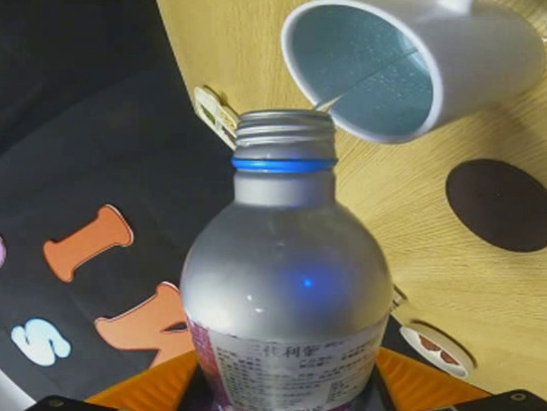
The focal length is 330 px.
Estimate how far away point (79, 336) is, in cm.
61.8
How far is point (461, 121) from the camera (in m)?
0.130
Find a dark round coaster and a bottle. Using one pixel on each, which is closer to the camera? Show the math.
Dark round coaster: at (480, 199), depth: about 15.6 cm
Bottle: at (288, 283), depth: about 7.6 cm
Comparison: 7.6 < 15.6
Answer: bottle
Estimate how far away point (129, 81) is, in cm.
61.9
